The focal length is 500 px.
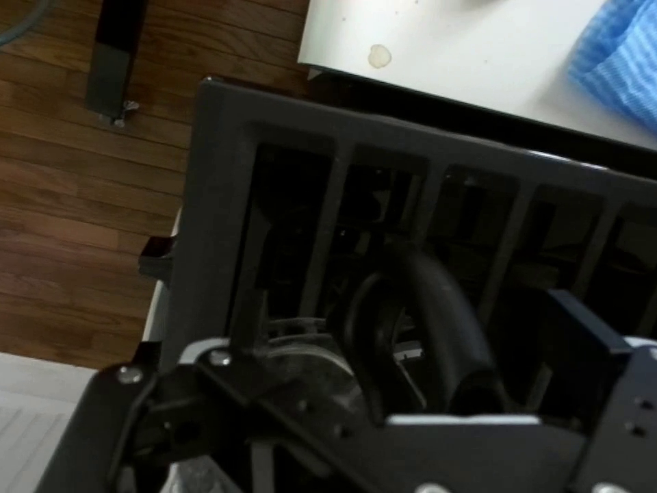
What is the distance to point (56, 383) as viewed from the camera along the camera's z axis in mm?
1261

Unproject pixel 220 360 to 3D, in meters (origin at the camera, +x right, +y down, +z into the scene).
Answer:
(-0.024, 0.026, 0.112)

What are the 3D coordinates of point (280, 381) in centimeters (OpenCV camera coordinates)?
(-1.0, 2.7, 9.9)

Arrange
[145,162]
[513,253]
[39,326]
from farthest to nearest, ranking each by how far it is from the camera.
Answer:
[39,326] > [145,162] > [513,253]

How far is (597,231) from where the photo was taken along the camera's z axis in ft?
0.940

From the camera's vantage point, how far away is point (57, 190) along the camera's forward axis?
1187 mm

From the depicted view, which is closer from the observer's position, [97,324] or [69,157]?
[69,157]

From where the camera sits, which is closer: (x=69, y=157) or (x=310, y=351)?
(x=310, y=351)

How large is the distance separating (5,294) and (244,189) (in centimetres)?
128.0

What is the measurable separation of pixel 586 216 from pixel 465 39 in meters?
0.122

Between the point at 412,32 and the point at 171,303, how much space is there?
20.1cm

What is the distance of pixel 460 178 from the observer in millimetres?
271

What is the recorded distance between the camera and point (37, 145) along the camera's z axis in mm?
1149

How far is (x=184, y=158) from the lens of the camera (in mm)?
1183

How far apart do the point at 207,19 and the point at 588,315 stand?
1133 mm

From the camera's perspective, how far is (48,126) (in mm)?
1137

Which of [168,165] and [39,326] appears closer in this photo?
[168,165]

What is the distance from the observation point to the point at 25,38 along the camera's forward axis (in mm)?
1074

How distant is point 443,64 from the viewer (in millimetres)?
281

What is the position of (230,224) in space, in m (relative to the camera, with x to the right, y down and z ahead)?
(-0.053, -0.012, 0.268)

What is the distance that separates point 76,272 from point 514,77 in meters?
1.234

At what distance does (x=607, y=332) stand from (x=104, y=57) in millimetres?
1079

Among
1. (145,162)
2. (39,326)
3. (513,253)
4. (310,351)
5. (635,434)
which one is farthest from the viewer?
(39,326)
